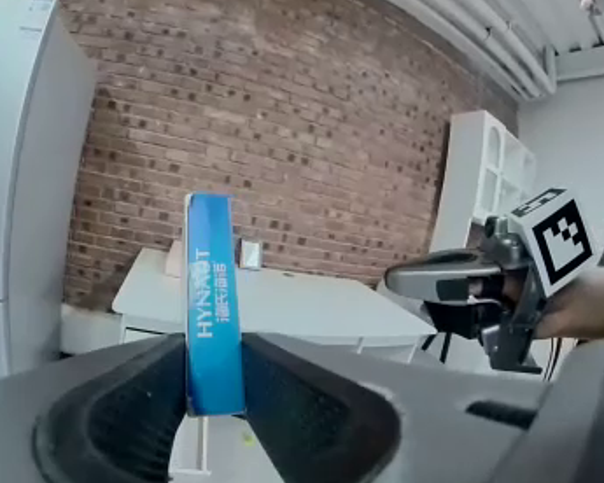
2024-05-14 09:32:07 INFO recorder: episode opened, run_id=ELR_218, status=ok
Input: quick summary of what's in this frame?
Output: A gripper holds a slim blue box in a room with a brick wall and white furniture, while a hand holds another gripper with a marker cube on the right.
Input: Give the range difference of point (372, 182) relative to point (63, 100). (Unit: centimetres) No need to be exact.
Output: 108 centimetres behind.
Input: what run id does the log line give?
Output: The run id is ELR_218.
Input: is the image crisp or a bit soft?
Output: a bit soft
Input: Where along the depth axis is point (149, 301), counting from the camera? (Unit: centimetres) No need to be exact.
Output: Maybe 65 centimetres.
Input: Find the depth of the box at (210, 308). (Unit: centimetres) No need to be exact.
Output: Maybe 11 centimetres.
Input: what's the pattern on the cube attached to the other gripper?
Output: black and white square marker
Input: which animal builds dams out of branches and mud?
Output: the beaver
